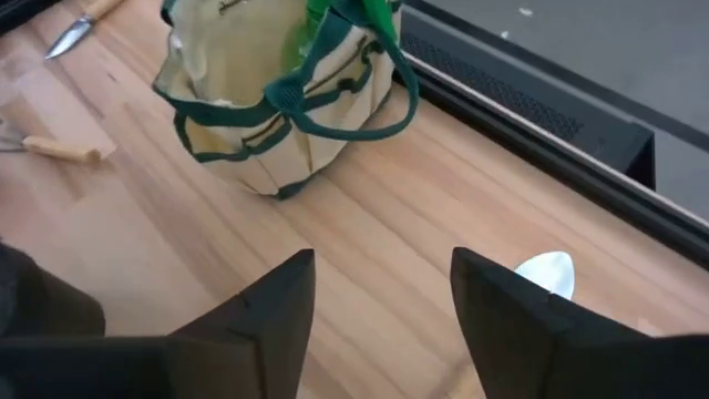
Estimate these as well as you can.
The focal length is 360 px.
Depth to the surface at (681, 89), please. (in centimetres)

The surface at (681, 89) sits about 132.2 cm away.

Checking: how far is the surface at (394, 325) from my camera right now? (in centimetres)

I'd say 28.0 cm.

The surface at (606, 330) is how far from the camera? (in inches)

Depth: 2.4 in.

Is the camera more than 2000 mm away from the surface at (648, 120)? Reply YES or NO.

NO

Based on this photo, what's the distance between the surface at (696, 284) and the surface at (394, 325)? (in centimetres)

The distance is about 22.9 cm.

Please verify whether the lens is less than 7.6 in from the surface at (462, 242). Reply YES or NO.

NO

